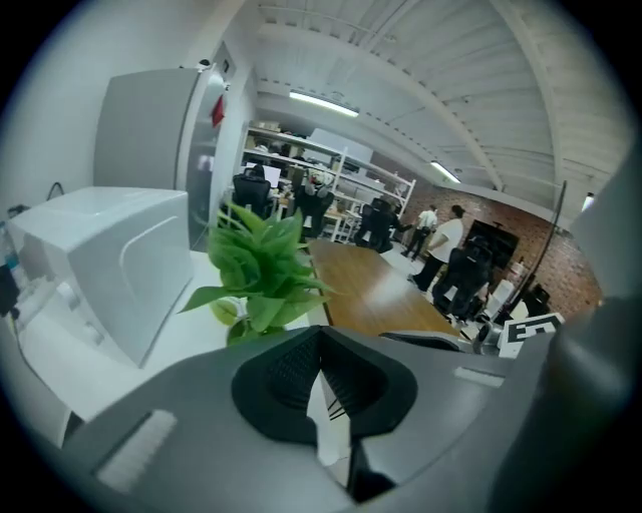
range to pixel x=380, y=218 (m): 2.017
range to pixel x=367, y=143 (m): 3.038
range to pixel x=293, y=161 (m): 2.441
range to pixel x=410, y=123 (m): 2.228
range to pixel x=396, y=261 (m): 3.253
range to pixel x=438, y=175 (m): 3.759
